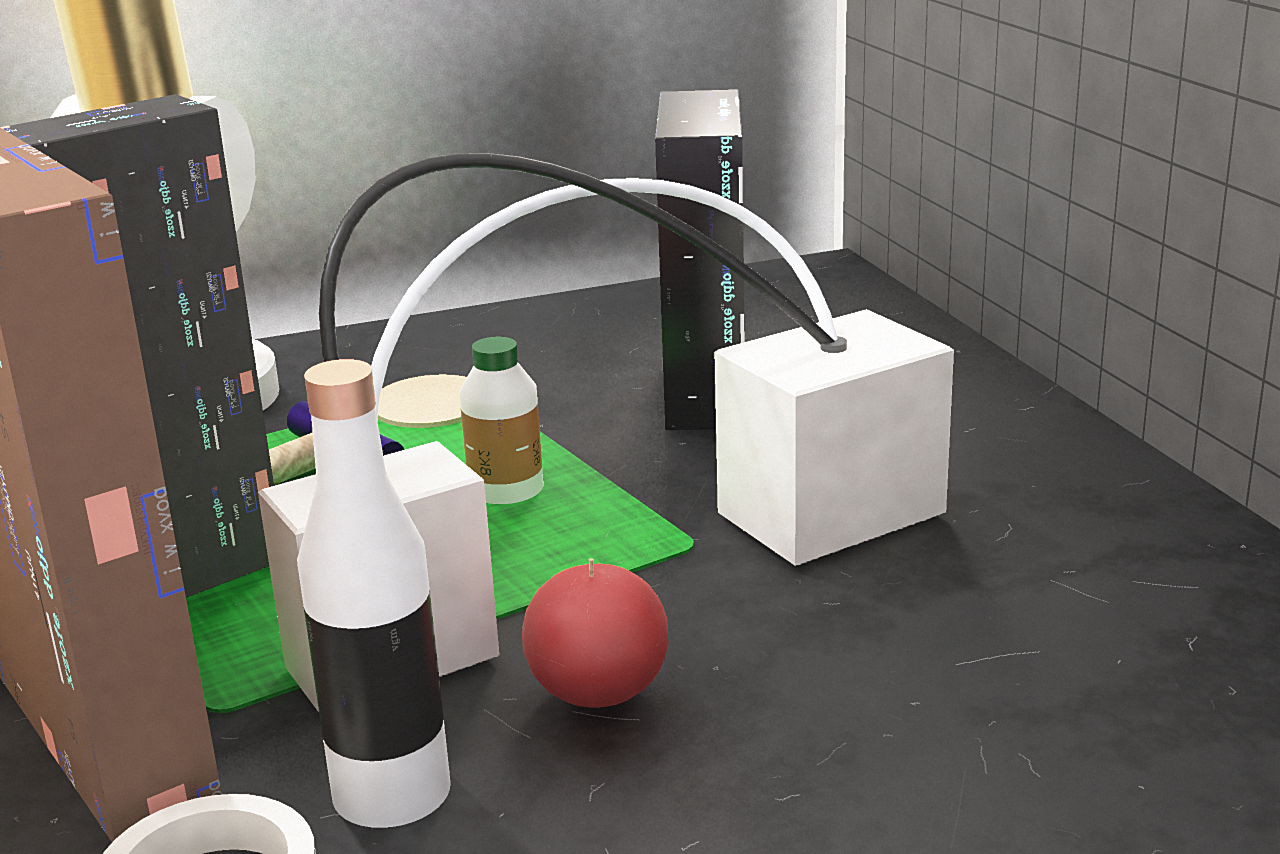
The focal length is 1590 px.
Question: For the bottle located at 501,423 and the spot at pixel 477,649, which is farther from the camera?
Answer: the bottle located at 501,423

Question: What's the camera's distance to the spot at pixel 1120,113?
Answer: approximately 1106 millimeters

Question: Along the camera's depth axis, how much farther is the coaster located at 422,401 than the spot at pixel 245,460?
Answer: approximately 257 millimeters

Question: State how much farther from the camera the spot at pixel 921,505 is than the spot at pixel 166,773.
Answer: approximately 255 millimeters

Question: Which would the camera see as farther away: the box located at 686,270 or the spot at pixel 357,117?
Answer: the spot at pixel 357,117

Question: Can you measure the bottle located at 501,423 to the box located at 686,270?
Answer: approximately 183 millimeters

